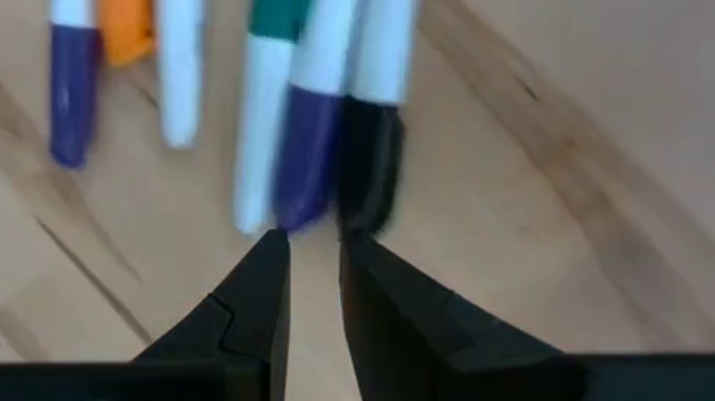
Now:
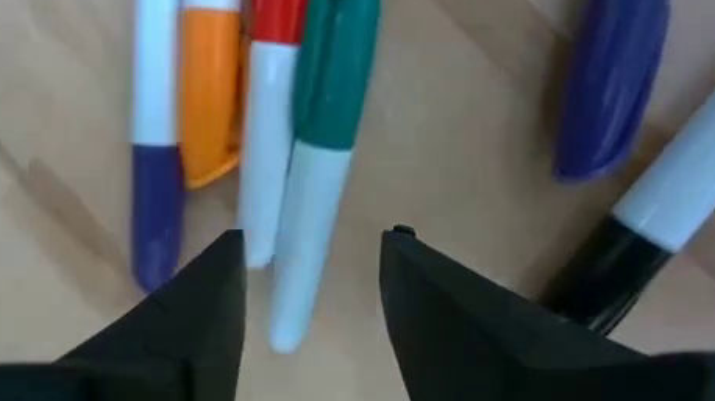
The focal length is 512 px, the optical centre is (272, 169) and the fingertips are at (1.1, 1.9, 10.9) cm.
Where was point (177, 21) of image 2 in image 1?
out of view
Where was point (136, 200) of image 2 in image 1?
[53, 78]
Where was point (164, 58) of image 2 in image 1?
out of view
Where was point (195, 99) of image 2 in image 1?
out of view
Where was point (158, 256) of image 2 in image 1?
[73, 133]
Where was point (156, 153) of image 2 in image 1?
[74, 34]
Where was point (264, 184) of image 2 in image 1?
[180, 68]
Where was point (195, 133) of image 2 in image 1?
[114, 18]
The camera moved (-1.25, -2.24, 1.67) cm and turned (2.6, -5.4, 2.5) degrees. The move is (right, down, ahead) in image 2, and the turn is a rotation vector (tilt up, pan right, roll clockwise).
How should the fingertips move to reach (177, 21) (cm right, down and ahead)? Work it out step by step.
Same point in image 1: out of view, so can't triangulate
Depth by eye ≈ 11.1 cm
Right of the camera = (x − centre x) × depth / focal length = (177 − 272) × 11.1 / 512 = -2.1 cm
Down from the camera = (y − centre y) × depth / focal length = (21 − 169) × 11.1 / 512 = -3.2 cm
From the fingertips = (right, down, depth) − fingertips = (-2.1, -3.2, 11.1) − (1.1, 1.9, 10.9) = (-3.2, -5.1, 0.2) cm
If I closed now, would that point be between the fingertips? no
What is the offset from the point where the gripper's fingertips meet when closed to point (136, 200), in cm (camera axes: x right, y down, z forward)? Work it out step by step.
Same point in image 1: (53, 78)
Lens distortion: small
Corrected for the turn = (53, 78) rotated by (-2.6, 5.4, -2.5) degrees = (106, 113)
Disparity in y = 113 − 200 = -87 px
Pixels from centre = 113 − 169 = -56 px
Depth = (focal length × move down − pixels from centre × move ahead) / disparity = (512 × (-2.24) − (-56) × 1.67) / (-87) = (-1146.88 − (-93.52)) / (-87) = -1053.36 / (-87) = 12.1 cm
Right of the camera = (x − centre x) × depth / focal length = (136 − 272) × 12.1 / 512 = -3.2 cm
Down from the camera = (y − centre y) × depth / focal length = (200 − 169) × 12.1 / 512 = 0.7 cm
From the fingertips = (right, down, depth) − fingertips = (-3.2, 0.7, 12.1) − (1.1, 1.9, 10.9) = (-4.3, -1.2, 1.2) cm
If I closed now, would that point be between the fingertips? no
